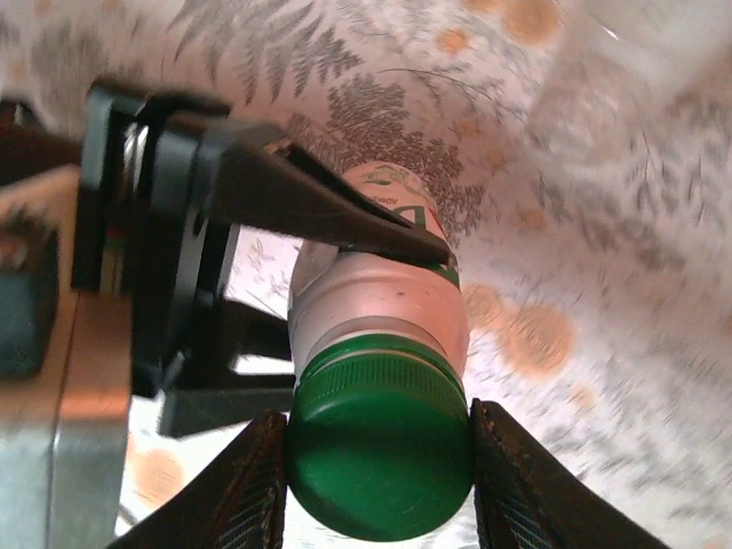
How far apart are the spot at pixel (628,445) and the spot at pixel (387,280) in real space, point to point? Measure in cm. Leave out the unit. 23.2
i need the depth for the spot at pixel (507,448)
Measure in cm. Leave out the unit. 7.1
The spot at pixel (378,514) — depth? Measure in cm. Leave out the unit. 8.7
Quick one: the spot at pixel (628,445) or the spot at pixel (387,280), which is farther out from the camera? spot at pixel (628,445)
